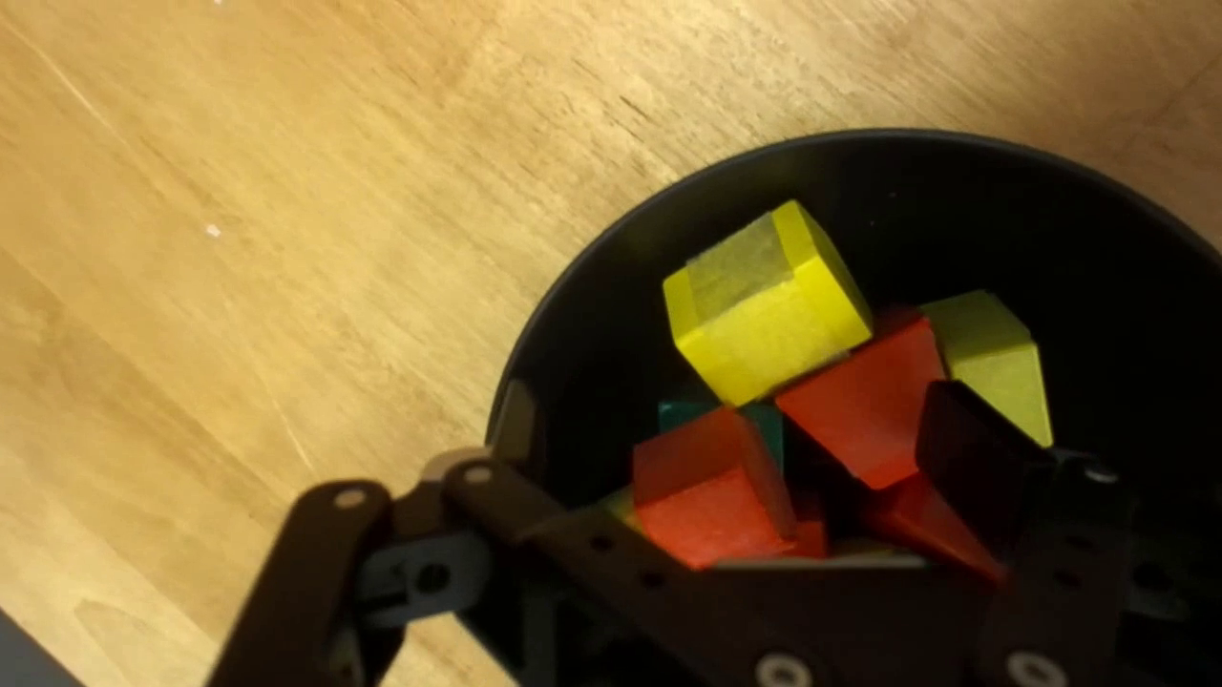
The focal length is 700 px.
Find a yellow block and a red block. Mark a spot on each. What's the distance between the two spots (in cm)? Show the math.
Yellow block: at (769, 311), depth ≈ 15.9 cm
Red block: at (864, 401), depth ≈ 16.5 cm
Difference across the image ≈ 3.2 cm
Depth difference = 16.5 - 15.9 = 0.6 cm
Distance = sqrt(difference across the image^2 + depth difference^2) = sqrt(3.2^2 + 0.6^2) = 3.3 cm
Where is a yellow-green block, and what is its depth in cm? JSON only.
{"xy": [1002, 378], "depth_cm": 16.2}
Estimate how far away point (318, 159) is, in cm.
23.3
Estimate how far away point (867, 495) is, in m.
0.188
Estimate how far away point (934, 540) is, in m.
0.163
